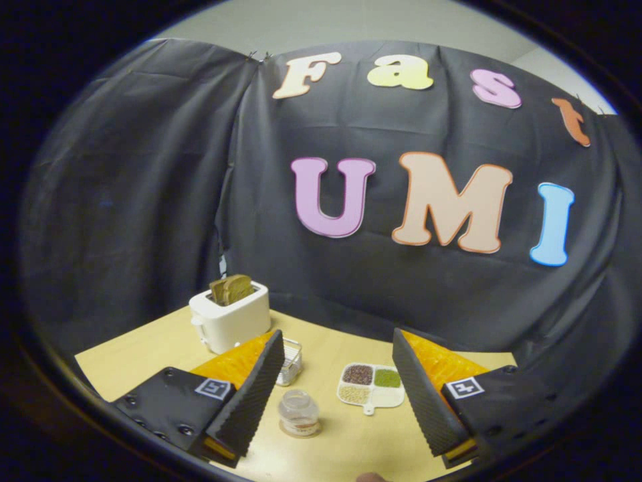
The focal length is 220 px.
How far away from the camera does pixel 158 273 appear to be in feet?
2.414

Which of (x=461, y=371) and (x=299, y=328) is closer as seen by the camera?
(x=461, y=371)

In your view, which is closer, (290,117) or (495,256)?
(495,256)

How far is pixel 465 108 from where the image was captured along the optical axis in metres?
0.469

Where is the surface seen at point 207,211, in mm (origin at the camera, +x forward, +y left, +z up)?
(896, 517, 157)

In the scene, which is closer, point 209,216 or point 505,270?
point 505,270

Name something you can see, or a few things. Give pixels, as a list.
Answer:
- small clear glass cup (299, 415)
- pale wooden bench (354, 448)

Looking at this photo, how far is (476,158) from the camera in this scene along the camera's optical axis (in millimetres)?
492

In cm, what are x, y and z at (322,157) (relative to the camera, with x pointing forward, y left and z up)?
(72.4, 0.3, 33.6)

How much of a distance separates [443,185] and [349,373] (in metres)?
0.634

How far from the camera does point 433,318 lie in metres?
0.614

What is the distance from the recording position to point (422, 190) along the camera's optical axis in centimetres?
58.2

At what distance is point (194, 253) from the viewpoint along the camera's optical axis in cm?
87.4

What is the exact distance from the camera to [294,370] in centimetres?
40.4

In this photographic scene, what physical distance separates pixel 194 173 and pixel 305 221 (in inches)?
21.94

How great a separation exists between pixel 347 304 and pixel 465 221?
0.513 m

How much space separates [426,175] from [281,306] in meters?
0.798

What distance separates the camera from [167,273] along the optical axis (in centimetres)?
77.5
